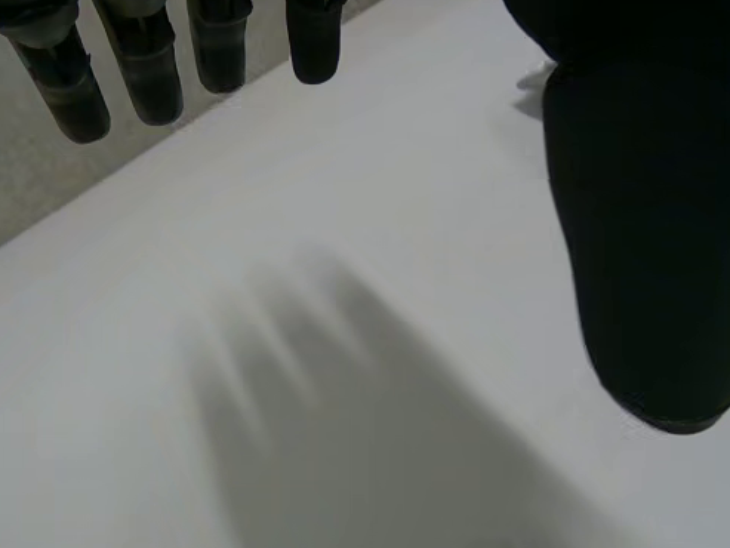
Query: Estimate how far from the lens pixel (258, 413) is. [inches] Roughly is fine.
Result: Somewhere near 9 in.
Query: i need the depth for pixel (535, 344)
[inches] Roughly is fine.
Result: I'd say 8 in.
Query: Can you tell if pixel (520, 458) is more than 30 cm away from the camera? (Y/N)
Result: N
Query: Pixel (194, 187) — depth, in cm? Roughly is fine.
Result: The depth is 47 cm.
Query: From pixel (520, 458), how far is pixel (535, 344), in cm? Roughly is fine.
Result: roughly 5 cm
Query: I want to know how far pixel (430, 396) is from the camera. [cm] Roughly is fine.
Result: Roughly 21 cm from the viewpoint.
